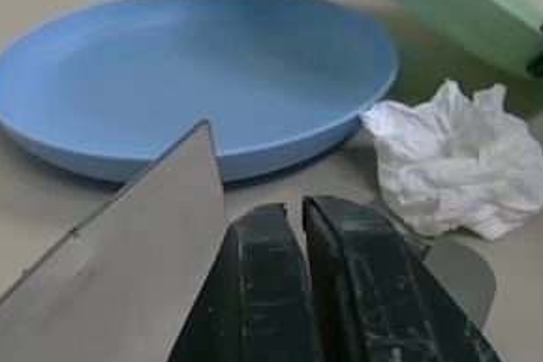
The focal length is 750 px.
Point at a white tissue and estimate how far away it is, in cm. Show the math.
Position in the image: (459, 160)
Edges: (381, 188), (533, 139)
Size in the image = √((533 − 381)² + (188 − 139)²) = 160 px
Physical size ≈ 5.0 cm
Depth = focal length × physical size / size in the image = 750 × 5.0 / 160 = 23.4 cm
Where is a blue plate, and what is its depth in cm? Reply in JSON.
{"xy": [113, 79], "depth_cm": 35.6}
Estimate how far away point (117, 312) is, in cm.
18.9
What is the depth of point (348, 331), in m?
0.069
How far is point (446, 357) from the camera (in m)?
0.066
